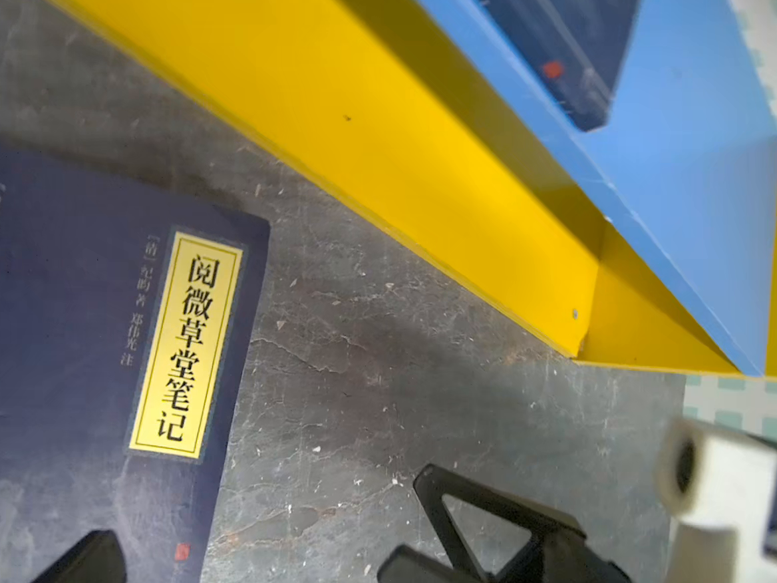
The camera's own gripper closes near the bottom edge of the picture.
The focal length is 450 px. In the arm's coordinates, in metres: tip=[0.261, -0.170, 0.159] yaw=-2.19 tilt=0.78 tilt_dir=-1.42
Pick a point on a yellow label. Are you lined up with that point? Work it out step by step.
Yellow label: pixel (180, 379)
Spot straight below the gripper: (148, 436)
Offset right in the image ≈ 0.013 m
Offset up in the image ≈ 0.024 m
Image right, in the arm's axes = (cos(yaw), sin(yaw)) = (cos(-2.19), sin(-2.19)) = (-0.580, -0.814)
Image up, in the arm's axes = (-sin(yaw), cos(yaw)) = (0.814, -0.580)
Move = offset right · image right + offset up · image up = 0.013 · (-0.580, -0.814) + 0.024 · (0.814, -0.580) = (0.012, -0.025) m
Target = tip + move = (0.261, -0.170) + (0.012, -0.025) = (0.273, -0.195) m
Distance to move = √(0.012² + (-0.025)²) = 0.028 m
Lined up (within 0.02 m)? 0.028 ≥ 0.02, so no
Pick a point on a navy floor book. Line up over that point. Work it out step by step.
Navy floor book: pixel (56, 402)
Spot straight below the gripper: (148, 436)
Offset right in the image ≈ -0.037 m
Offset up in the image ≈ 0.017 m
Image right, in the arm's axes = (cos(yaw), sin(yaw)) = (cos(-2.19), sin(-2.19)) = (-0.580, -0.814)
Image up, in the arm's axes = (-sin(yaw), cos(yaw)) = (0.814, -0.580)
Move = offset right · image right + offset up · image up = -0.037 · (-0.580, -0.814) + 0.017 · (0.814, -0.580) = (0.035, 0.020) m
Target = tip + move = (0.261, -0.170) + (0.035, 0.020) = (0.296, -0.150) m
Distance to move = √(0.035² + 0.020²) = 0.040 m
Lined up before moving (within 0.02 m)? 0.040 ≥ 0.02, so no
